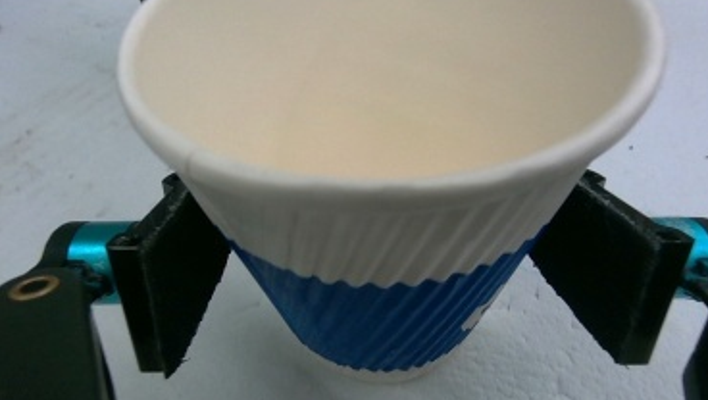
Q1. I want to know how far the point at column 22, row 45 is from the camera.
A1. The depth is 262 millimeters.

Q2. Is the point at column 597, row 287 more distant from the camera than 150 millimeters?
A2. no

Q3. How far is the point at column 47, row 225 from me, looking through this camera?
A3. Estimated at 159 millimeters.

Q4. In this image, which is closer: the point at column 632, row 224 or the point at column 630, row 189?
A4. Closer: the point at column 632, row 224

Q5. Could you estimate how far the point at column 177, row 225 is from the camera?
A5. Roughly 79 millimeters.

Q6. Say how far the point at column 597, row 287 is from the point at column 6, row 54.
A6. Somewhere around 334 millimeters.

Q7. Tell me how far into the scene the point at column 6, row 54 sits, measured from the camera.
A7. The point at column 6, row 54 sits about 256 millimeters away.

